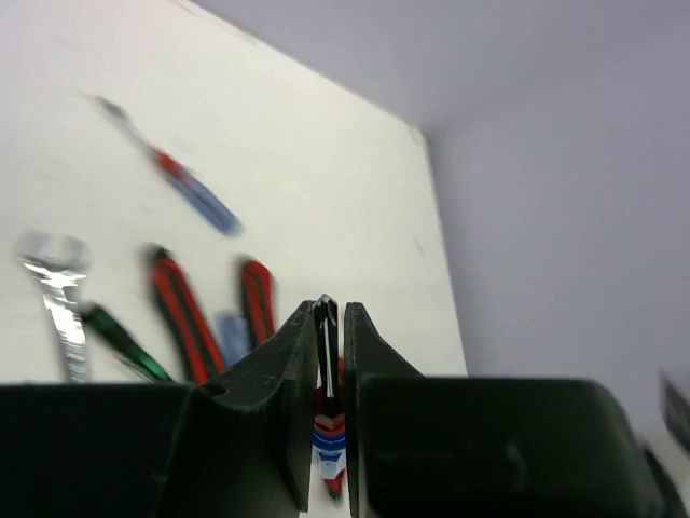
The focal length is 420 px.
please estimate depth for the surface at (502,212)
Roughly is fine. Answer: Measured from the camera, the surface at (502,212) is 80 cm away.
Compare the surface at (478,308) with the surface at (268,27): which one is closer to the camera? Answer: Between the surface at (478,308) and the surface at (268,27), the one closer to the camera is the surface at (268,27).
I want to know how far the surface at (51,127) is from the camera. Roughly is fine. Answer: The camera depth at the surface at (51,127) is 33 cm.
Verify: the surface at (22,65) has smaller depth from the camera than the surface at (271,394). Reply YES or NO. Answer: NO.
